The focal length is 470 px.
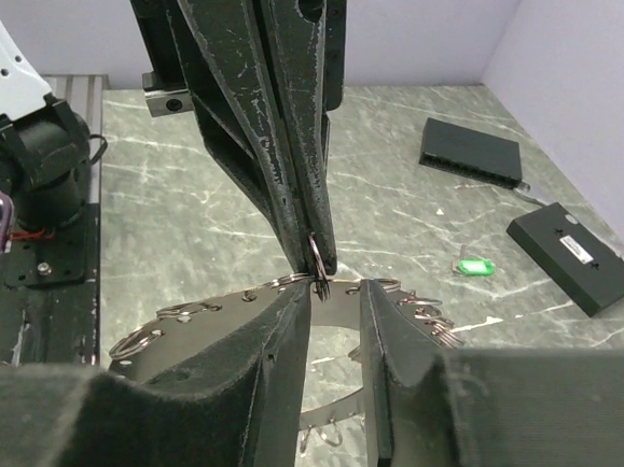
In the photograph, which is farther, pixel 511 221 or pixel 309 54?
pixel 511 221

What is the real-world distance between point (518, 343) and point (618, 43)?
483 millimetres

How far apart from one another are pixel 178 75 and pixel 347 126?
1.962 feet

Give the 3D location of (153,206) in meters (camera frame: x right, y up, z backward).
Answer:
(-0.193, 0.034, -0.592)

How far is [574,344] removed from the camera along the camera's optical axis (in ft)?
1.73

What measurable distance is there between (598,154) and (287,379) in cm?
76.6

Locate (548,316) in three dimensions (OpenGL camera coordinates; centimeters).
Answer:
(29.1, -10.3, -55.1)

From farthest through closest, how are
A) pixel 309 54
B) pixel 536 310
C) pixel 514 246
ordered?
1. pixel 514 246
2. pixel 536 310
3. pixel 309 54

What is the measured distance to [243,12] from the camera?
133 millimetres

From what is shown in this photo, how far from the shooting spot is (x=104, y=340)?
1.539ft

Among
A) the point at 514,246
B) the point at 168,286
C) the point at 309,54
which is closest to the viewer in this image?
the point at 309,54

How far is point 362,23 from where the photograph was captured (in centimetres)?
78.6

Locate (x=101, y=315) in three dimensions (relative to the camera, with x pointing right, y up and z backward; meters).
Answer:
(-0.209, -0.082, -0.486)

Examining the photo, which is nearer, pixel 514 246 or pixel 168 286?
pixel 168 286

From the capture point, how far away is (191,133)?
694 mm

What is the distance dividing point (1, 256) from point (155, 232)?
0.495ft

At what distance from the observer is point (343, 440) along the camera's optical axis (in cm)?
42.8

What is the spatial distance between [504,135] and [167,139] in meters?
0.56

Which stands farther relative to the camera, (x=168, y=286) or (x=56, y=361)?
(x=168, y=286)

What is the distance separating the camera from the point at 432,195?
0.67 m

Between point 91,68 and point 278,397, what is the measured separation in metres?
0.79

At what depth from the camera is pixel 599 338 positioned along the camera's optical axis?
1.765 feet

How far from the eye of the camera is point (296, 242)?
14.6cm
